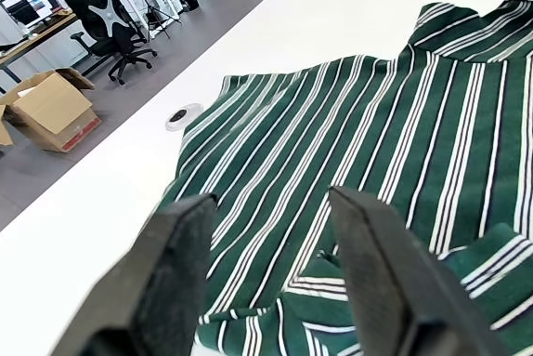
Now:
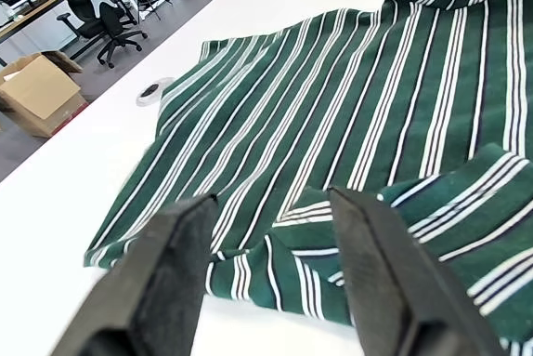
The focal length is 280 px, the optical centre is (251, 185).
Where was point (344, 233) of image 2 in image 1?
on the gripper
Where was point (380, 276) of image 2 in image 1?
on the gripper
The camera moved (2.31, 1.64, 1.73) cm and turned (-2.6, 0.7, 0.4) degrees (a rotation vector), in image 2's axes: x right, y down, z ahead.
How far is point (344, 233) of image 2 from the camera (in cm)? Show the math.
Match in image 1: it moves with the camera, so can't triangulate
Depth ≈ 8.2 cm
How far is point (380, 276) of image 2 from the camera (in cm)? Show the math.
Match in image 1: it moves with the camera, so can't triangulate
Depth ≈ 6.0 cm
